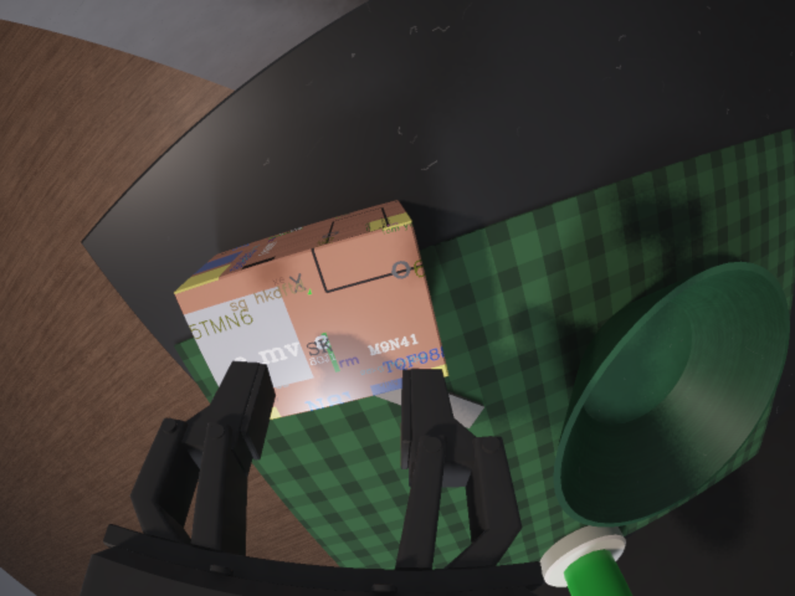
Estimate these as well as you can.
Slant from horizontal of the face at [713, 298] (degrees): 55°
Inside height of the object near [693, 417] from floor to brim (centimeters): 6.1 centimeters
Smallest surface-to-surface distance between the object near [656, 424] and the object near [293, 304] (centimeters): 6.3 centimeters
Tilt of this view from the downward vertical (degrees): 22°
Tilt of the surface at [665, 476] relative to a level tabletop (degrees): 56°
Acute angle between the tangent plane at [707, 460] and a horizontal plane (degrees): 57°
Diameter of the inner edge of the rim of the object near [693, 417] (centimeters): 18.0 centimeters
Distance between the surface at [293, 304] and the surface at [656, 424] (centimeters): 27.3 centimeters
